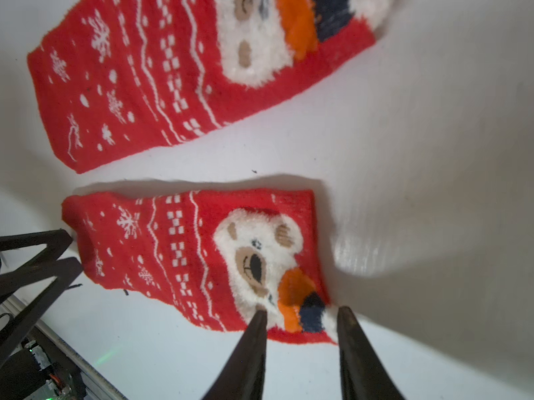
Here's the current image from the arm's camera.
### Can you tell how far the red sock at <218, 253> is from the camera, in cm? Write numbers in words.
Twelve centimetres.

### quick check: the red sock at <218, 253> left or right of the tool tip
Left.

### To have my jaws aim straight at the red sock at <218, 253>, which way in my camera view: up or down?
Up.

